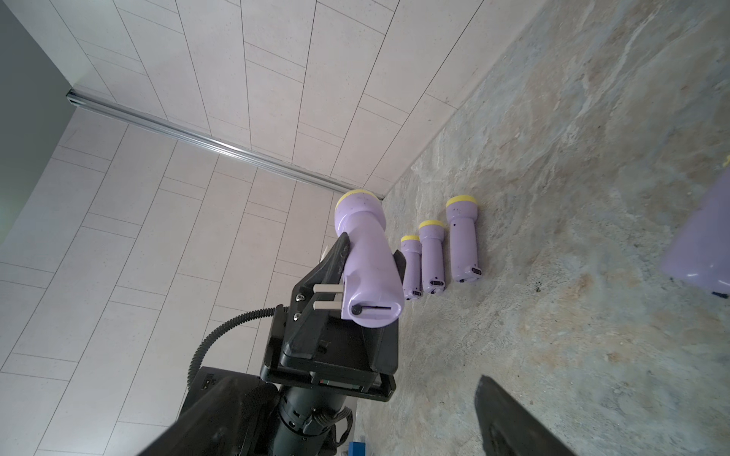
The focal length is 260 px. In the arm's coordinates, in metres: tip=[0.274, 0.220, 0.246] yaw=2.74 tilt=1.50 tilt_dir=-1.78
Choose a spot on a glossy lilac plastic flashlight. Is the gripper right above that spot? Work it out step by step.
Glossy lilac plastic flashlight: pixel (373, 301)
Spot straight below the gripper: right of the image
Offset right in the image: about -0.016 m
Offset up in the image: about 0.056 m
Image right, in the arm's axes = (cos(yaw), sin(yaw)) = (cos(2.74), sin(2.74)) = (-0.920, 0.391)
Image up, in the arm's axes = (-sin(yaw), cos(yaw)) = (-0.391, -0.920)
Move = offset right * image right + offset up * image up = -0.016 * (-0.920, 0.391) + 0.056 * (-0.391, -0.920) = (-0.007, -0.058) m
Goal = tip + move = (0.274, 0.220) + (-0.007, -0.058) = (0.267, 0.162) m
Length of the move = sqrt((-0.007)^2 + (-0.058)^2) = 0.058 m
Lined up (within 0.02 m)? 0.058 >= 0.02, so no
